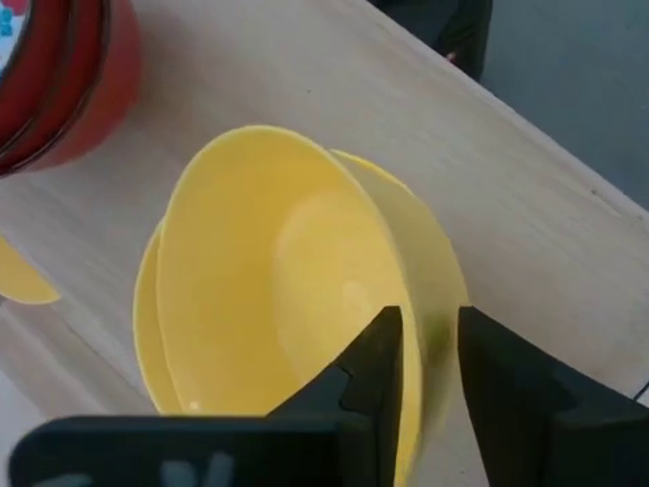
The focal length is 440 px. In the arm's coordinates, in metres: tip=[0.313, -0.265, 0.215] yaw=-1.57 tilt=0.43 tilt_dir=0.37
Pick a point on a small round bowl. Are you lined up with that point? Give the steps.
Small round bowl: pixel (16, 88)
Going straight down, the gripper lands at: (441, 296)
Offset right in the picture ≈ -0.123 m
Offset up in the picture ≈ 0.066 m
Picture right, in the arm's axes = (cos(yaw), sin(yaw)) = (cos(-1.57), sin(-1.57)) = (0.001, -1.000)
Picture up, in the arm's axes = (-sin(yaw), cos(yaw)) = (1.000, 0.001)
Move = offset right * picture right + offset up * picture up = -0.123 * (0.001, -1.000) + 0.066 * (1.000, 0.001) = (0.066, 0.123) m
Target = tip + move = (0.313, -0.265) + (0.066, 0.123) = (0.379, -0.142) m
Length of the move = sqrt(0.066^2 + 0.123^2) = 0.140 m
Lined up (within 0.02 m)? 0.140 >= 0.02, so no
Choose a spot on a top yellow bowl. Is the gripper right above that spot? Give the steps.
Top yellow bowl: pixel (306, 244)
Going straight down, the gripper lands at: (441, 296)
Offset right in the picture ≈ -0.047 m
Offset up in the picture ≈ 0.021 m
Picture right, in the arm's axes = (cos(yaw), sin(yaw)) = (cos(-1.57), sin(-1.57)) = (0.001, -1.000)
Picture up, in the arm's axes = (-sin(yaw), cos(yaw)) = (1.000, 0.001)
Move = offset right * picture right + offset up * picture up = -0.047 * (0.001, -1.000) + 0.021 * (1.000, 0.001) = (0.021, 0.047) m
Target = tip + move = (0.313, -0.265) + (0.021, 0.047) = (0.334, -0.218) m
Length of the move = sqrt(0.021^2 + 0.047^2) = 0.051 m
Lined up (within 0.02 m)? 0.051 >= 0.02, so no
